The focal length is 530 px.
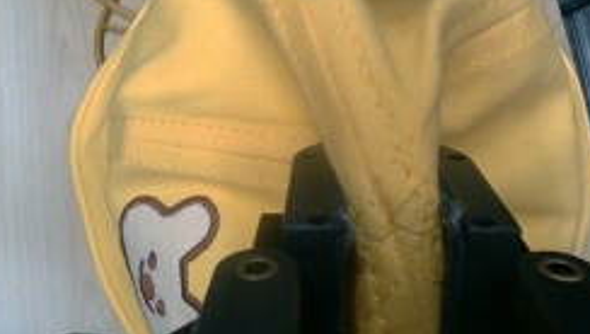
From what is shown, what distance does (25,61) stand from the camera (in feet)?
1.336

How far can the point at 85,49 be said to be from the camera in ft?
1.374

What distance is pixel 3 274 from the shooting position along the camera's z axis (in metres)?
0.376

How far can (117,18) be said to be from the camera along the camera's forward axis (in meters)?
0.429

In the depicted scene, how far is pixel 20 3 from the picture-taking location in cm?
41.5

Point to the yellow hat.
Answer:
[334, 102]

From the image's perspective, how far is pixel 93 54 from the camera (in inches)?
16.50

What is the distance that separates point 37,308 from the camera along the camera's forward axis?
37.6cm

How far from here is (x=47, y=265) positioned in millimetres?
383
